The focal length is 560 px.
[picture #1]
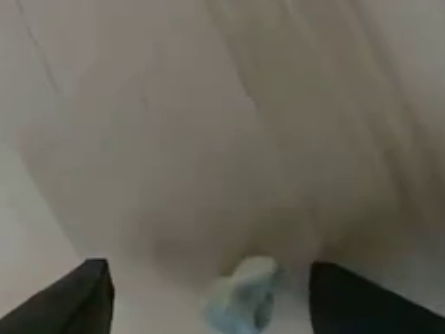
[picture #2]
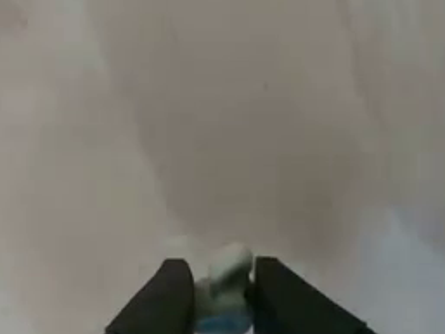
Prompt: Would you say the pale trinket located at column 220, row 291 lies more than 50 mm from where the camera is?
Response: Yes.

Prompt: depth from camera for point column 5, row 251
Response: 128 mm.

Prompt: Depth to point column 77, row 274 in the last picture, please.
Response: 128 mm.

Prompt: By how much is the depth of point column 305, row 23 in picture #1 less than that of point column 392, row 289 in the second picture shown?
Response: 34 mm.

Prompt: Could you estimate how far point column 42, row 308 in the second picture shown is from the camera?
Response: 131 mm.

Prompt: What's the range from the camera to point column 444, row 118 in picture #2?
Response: 113 mm.

